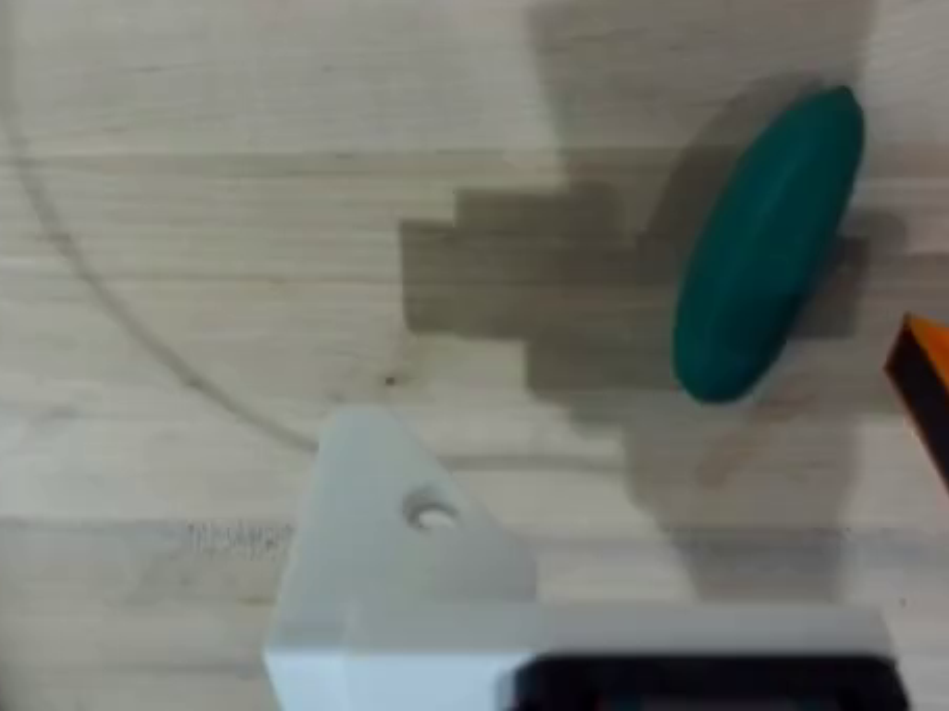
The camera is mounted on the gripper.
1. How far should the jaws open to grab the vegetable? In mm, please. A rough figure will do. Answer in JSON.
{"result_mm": 33}
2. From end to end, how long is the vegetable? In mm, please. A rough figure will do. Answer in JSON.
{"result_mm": 89}
